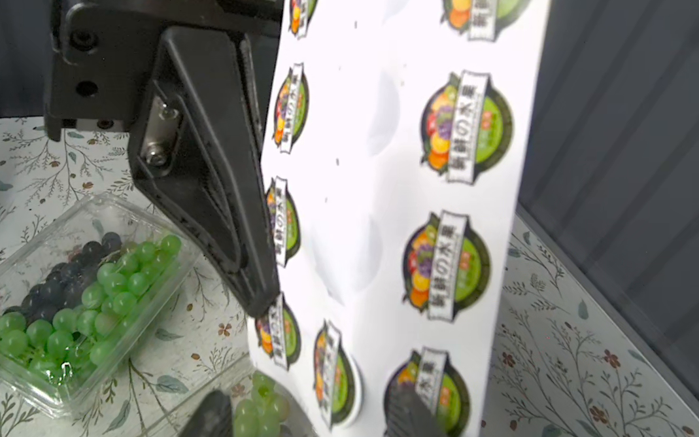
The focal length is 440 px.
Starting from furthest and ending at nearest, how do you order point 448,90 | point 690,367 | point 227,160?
point 690,367 → point 227,160 → point 448,90

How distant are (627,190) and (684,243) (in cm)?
7.9

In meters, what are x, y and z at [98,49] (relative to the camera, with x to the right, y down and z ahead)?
(-0.073, -0.046, 0.118)

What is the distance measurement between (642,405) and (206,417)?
541 mm

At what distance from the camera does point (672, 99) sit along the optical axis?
509mm

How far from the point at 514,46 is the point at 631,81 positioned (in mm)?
562

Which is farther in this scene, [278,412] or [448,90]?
[278,412]

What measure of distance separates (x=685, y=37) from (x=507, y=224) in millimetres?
546

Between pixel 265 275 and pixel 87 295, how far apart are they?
0.321 m

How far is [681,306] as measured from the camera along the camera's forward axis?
0.544 metres

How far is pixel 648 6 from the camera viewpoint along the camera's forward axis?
1.667 ft

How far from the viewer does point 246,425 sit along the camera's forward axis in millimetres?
337

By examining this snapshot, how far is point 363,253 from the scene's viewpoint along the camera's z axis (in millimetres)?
95

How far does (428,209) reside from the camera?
9.3 centimetres

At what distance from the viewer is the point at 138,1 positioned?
117 millimetres

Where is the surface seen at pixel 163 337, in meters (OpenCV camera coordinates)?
(-0.177, 0.102, 0.415)

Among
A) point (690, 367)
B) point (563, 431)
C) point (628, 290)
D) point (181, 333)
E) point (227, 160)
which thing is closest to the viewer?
point (227, 160)

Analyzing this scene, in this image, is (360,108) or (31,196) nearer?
(360,108)

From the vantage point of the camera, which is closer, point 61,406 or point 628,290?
point 61,406

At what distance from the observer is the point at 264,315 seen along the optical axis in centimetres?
12.3

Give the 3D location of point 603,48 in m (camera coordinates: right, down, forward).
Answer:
(0.318, -0.202, 0.561)

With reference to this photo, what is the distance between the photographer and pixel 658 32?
50.6cm

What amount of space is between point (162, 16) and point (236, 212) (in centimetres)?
5.7
